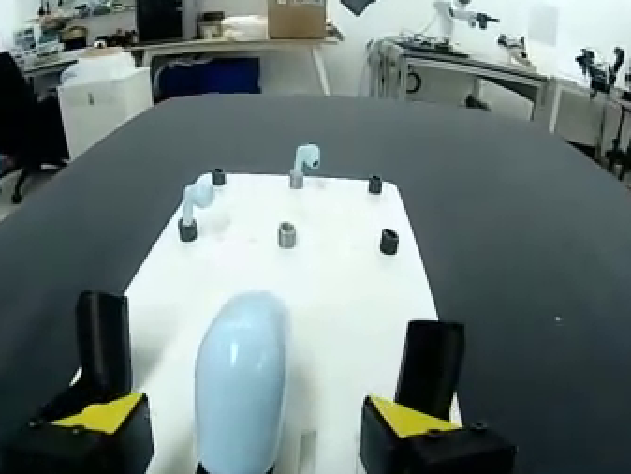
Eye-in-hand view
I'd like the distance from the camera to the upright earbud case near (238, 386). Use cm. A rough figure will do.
About 9cm.
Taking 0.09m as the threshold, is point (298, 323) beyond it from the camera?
Yes.
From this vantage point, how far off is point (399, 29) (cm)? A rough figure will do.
About 265cm.
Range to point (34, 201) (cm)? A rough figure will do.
About 29cm.
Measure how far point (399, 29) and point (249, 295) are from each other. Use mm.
About 3060mm.
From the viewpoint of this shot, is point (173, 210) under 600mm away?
Yes.
